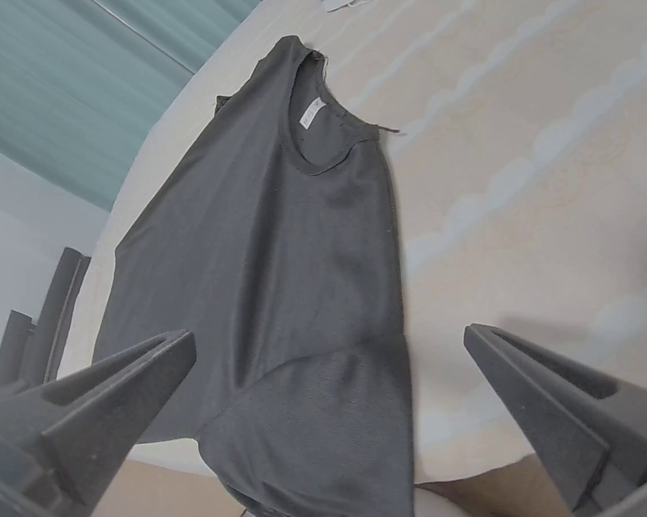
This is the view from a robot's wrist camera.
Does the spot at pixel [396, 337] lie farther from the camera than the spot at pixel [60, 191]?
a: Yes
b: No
b
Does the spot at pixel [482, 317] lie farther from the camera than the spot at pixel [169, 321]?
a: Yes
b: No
b
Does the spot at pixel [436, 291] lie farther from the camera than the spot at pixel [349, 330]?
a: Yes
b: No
b
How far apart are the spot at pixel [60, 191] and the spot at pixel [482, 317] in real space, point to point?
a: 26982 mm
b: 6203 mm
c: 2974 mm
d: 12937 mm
c
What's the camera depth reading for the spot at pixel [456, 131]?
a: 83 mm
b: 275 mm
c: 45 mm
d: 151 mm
d
